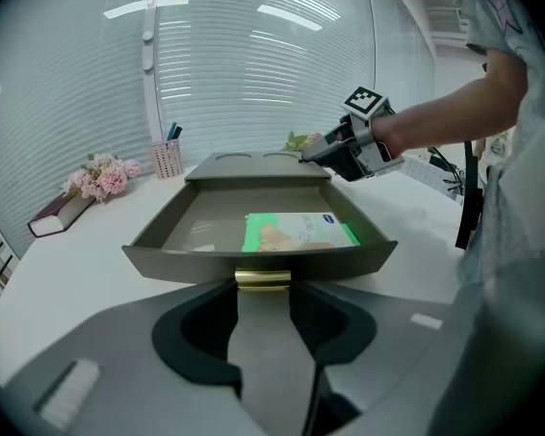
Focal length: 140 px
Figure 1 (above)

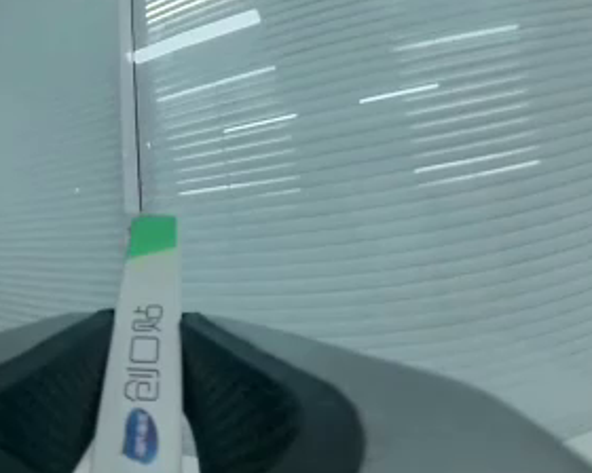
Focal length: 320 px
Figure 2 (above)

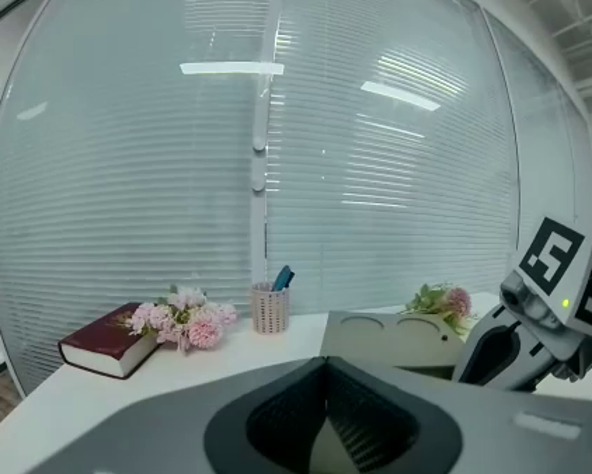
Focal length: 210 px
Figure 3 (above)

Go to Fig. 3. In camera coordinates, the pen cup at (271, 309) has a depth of 42.2 centimeters.
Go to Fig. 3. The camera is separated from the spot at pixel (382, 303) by 58.0 centimeters.
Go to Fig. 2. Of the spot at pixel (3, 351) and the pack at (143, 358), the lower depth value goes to the spot at pixel (3, 351).
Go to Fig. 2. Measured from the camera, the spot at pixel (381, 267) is 50.2 centimeters away.
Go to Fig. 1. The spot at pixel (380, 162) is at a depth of 18.2 centimeters.
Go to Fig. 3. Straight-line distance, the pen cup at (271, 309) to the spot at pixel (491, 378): 38.0 centimeters.
